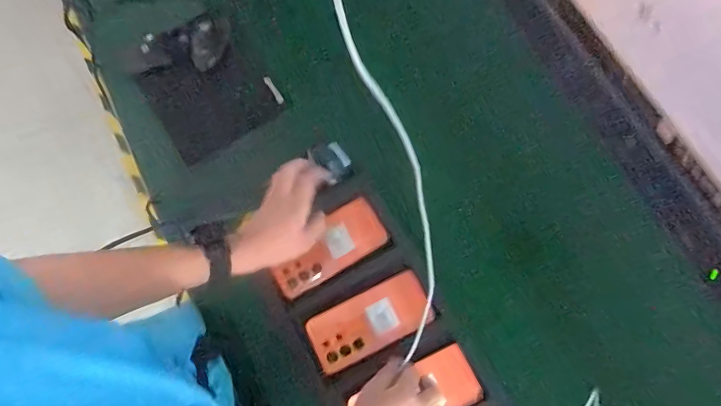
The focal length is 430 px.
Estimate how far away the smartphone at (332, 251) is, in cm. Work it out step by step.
Opposite edges: (274, 280), (378, 216)
Actual span across the line of sight ≈ 17.6 cm
Apparent span = √((378 − 274)² + (280 − 216)²) = 122 px
Distance from the camera = focal length × actual span ÷ apparent span = 430 × 17.6 ÷ 122 = 62.0 cm
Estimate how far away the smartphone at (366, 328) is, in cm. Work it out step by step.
Opposite edges: (313, 350), (425, 293)
Actual span across the line of sight ≈ 17.3 cm
Apparent span = √((425 − 313)² + (350 − 293)²) = 126 px
Distance from the camera = focal length × actual span ÷ apparent span = 430 × 17.3 ÷ 126 = 59.0 cm
